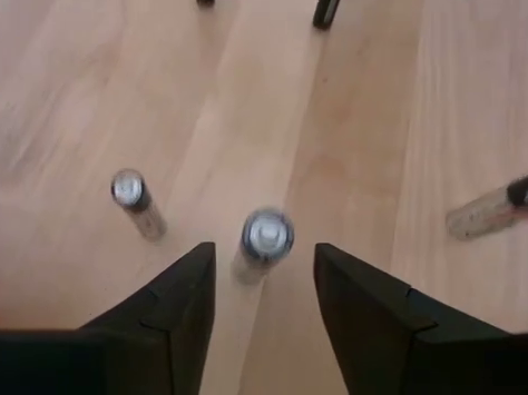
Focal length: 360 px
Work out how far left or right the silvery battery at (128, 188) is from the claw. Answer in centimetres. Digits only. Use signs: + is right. -4.2
